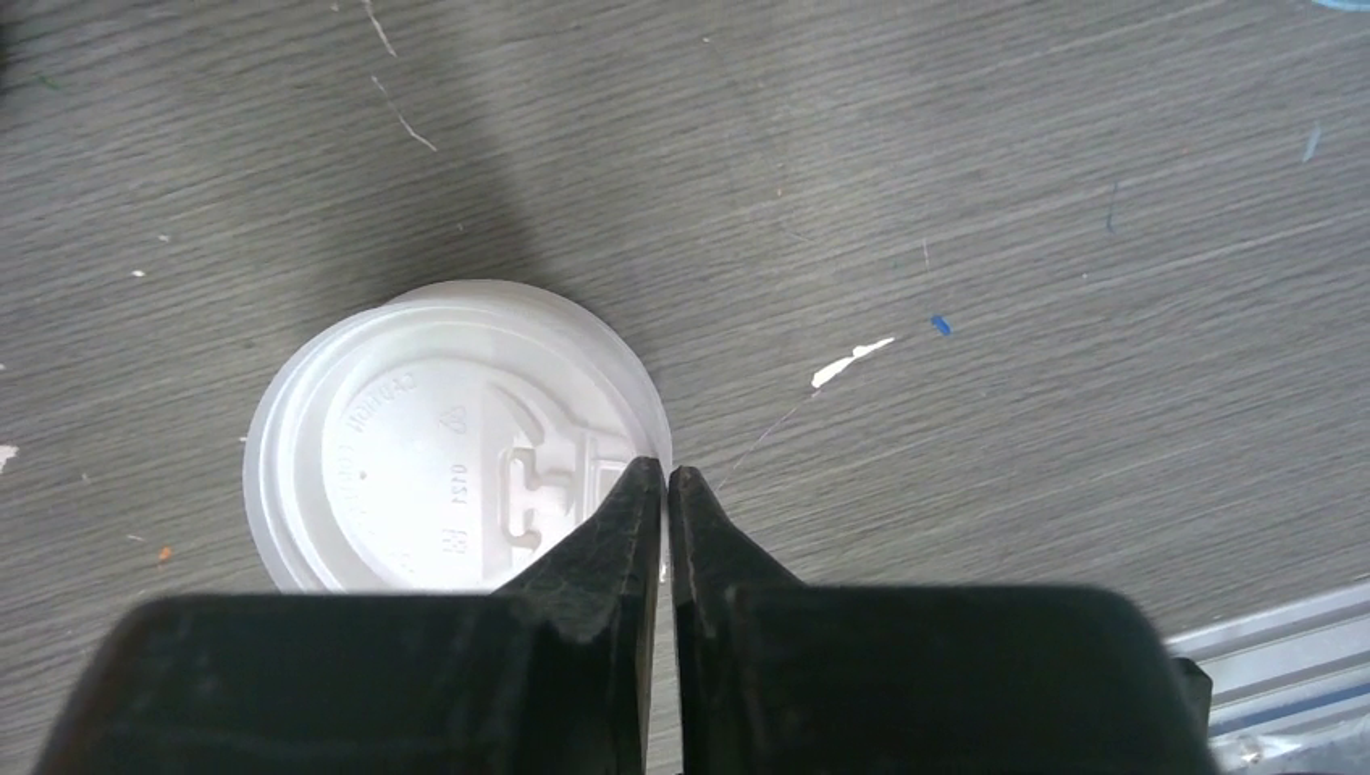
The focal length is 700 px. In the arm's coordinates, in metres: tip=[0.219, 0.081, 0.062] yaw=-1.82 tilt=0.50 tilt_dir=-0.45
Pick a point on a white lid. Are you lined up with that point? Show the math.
White lid: pixel (459, 415)
Going straight down, the gripper lands at: (651, 425)
Gap right in the picture ≈ -0.043 m
Gap up in the picture ≈ 0.011 m
Picture right, in the arm's axes = (cos(yaw), sin(yaw)) = (cos(-1.82), sin(-1.82)) = (-0.247, -0.969)
Picture up, in the arm's axes = (-sin(yaw), cos(yaw)) = (0.969, -0.247)
Move = gap right × picture right + gap up × picture up = -0.043 × (-0.247, -0.969) + 0.011 × (0.969, -0.247) = (0.021, 0.039) m
New position = tip + move = (0.219, 0.081) + (0.021, 0.039) = (0.240, 0.120) m
Length of the move = √(0.021² + 0.039²) = 0.044 m
Lined up (within 0.02 m)? 0.044 ≥ 0.02, so no
